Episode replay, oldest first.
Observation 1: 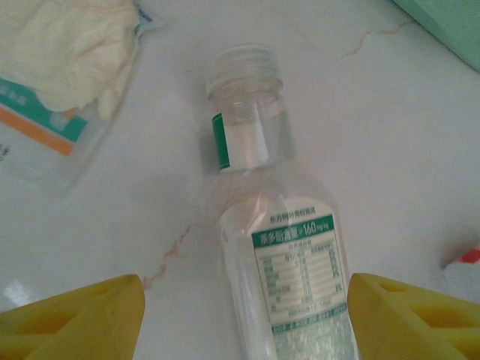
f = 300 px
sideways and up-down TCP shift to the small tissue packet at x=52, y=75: left: 10.1 cm and up: 5.5 cm
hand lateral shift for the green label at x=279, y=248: right: 1.4 cm
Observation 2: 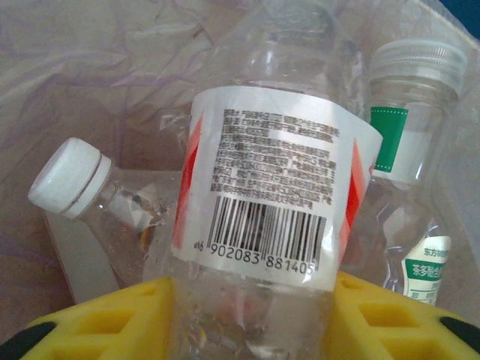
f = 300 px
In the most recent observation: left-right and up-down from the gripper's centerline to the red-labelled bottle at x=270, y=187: right: 0.5 cm and up: 4.1 cm
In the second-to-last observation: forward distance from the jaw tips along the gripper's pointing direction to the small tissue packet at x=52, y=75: 9.2 cm
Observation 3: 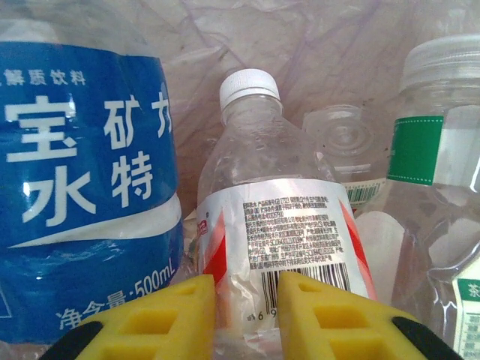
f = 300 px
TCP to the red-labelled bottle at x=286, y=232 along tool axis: 1.1 cm
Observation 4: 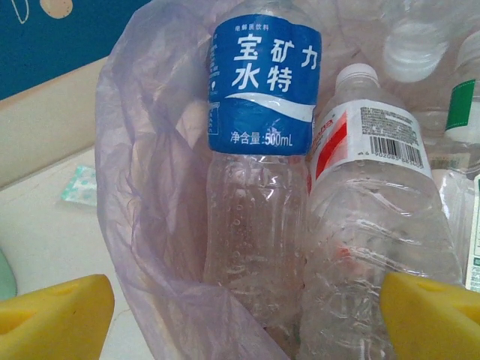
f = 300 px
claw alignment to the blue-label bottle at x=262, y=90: right: 0.8 cm and up: 5.0 cm
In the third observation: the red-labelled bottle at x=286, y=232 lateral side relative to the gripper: right
